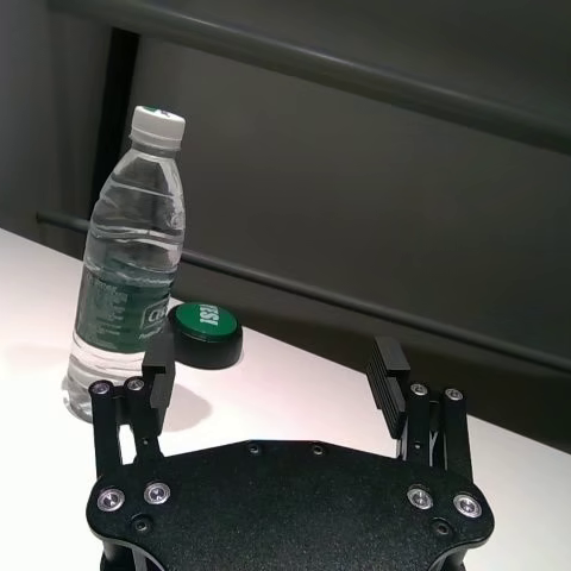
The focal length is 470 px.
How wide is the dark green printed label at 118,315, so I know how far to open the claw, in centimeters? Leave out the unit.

5.7

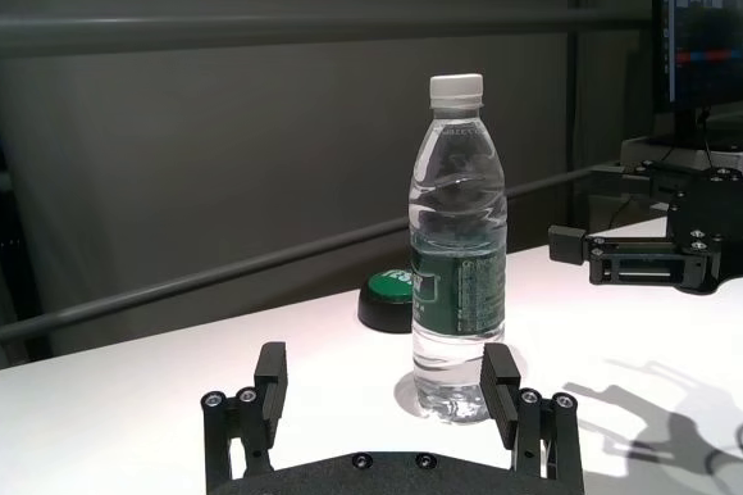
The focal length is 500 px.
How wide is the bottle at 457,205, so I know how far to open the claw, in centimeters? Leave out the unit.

5.8

